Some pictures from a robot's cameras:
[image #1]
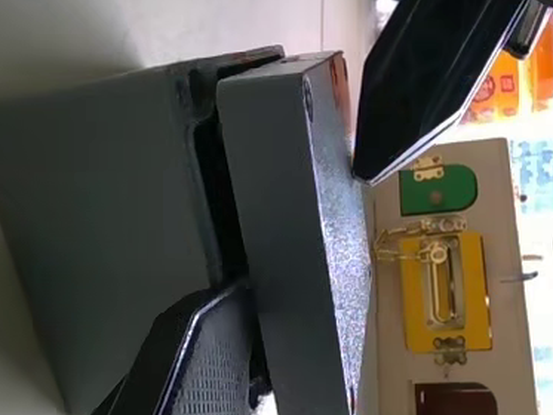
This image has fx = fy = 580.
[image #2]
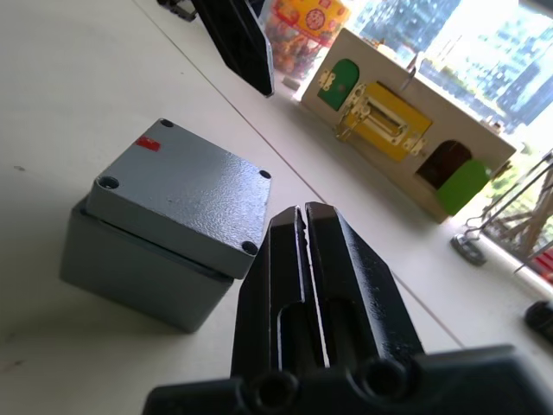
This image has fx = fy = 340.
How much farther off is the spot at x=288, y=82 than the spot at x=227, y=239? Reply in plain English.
It's 0.341 metres deeper.
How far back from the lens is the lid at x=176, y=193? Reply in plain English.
Maybe 0.126 metres.
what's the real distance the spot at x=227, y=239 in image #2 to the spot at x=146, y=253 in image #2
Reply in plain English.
Around 0.029 metres, point to point.
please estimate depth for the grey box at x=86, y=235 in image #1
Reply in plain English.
Roughly 0.104 metres from the viewpoint.
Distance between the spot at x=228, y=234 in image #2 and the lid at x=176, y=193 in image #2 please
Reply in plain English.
~0.025 metres
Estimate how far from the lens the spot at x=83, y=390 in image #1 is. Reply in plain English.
About 0.116 metres.
